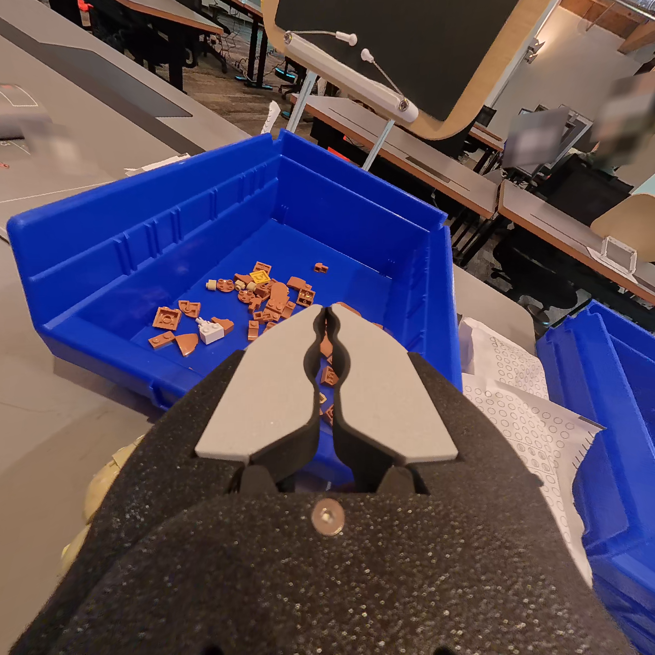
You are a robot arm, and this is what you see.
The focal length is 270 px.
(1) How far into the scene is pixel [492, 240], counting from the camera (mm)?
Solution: About 3362 millimetres.
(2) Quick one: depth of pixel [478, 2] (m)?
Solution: The camera is 0.291 metres from pixel [478, 2].
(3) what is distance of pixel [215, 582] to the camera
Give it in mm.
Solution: The camera is 42 millimetres from pixel [215, 582].
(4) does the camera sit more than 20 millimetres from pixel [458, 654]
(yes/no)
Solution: yes
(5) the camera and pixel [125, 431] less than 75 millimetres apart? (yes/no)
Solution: no
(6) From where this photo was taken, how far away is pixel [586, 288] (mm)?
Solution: 1409 millimetres.
